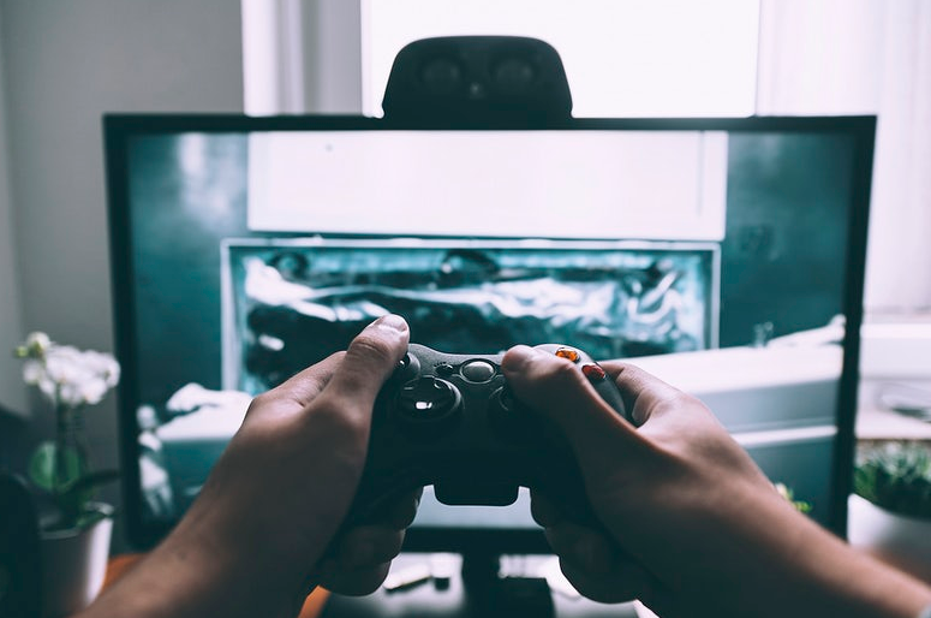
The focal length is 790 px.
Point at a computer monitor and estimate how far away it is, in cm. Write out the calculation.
Pixel: (489, 278)
Opposite edges: (117, 278), (861, 272)
Span in the image = √((861 − 117)² + (278 − 272)²) = 744 px
Physical span ≈ 54.0 cm
Depth = focal length × physical span ÷ span in the image = 790 × 54.0 ÷ 744 = 57.3 cm
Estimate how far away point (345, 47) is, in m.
0.80
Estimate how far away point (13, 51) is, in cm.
72.1
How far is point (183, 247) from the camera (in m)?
0.57
